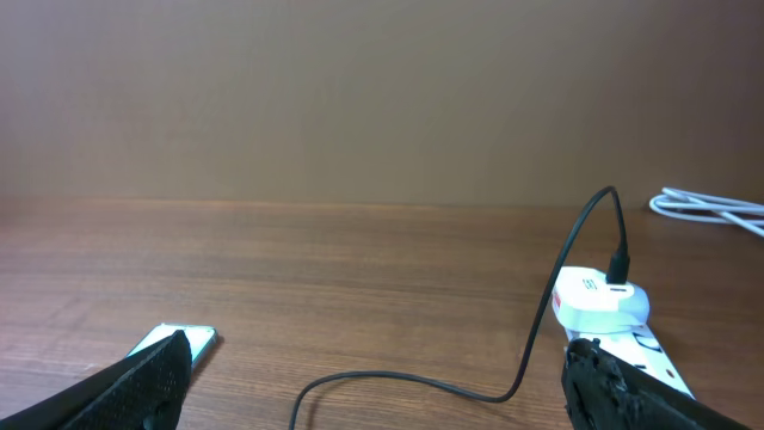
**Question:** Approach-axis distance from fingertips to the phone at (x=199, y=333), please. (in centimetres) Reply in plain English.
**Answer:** The along-axis distance from the fingertips to the phone at (x=199, y=333) works out to 21.3 cm.

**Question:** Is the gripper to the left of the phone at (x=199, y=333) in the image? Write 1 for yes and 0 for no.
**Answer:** 0

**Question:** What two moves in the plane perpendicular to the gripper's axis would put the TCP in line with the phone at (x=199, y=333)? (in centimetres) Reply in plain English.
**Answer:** In the gripper's frame, pointing the fingers straight at the phone at (x=199, y=333) calls for a shift of 17.1 cm left and 18.4 cm down.

